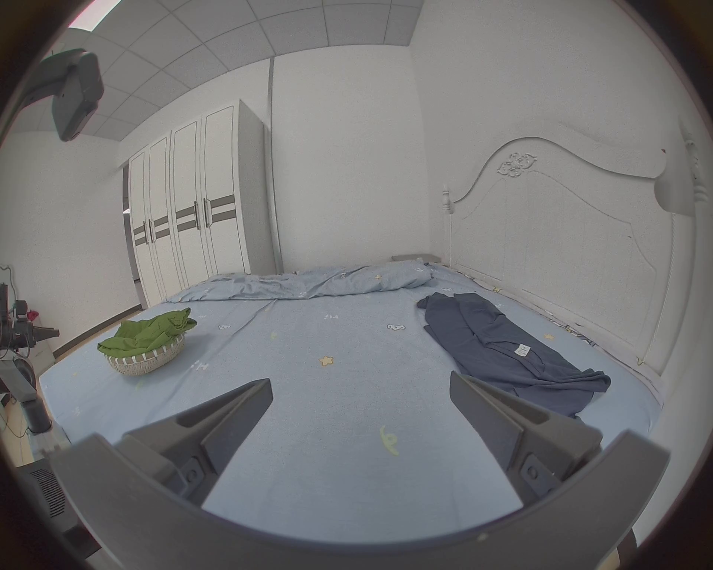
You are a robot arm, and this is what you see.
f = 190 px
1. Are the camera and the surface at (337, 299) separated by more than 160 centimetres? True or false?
false
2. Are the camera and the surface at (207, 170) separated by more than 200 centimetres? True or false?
false
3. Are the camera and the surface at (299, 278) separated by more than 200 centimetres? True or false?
false
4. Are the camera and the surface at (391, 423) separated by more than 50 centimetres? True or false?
false
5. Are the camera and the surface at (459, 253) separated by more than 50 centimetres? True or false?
true
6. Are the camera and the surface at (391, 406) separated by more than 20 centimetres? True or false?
true
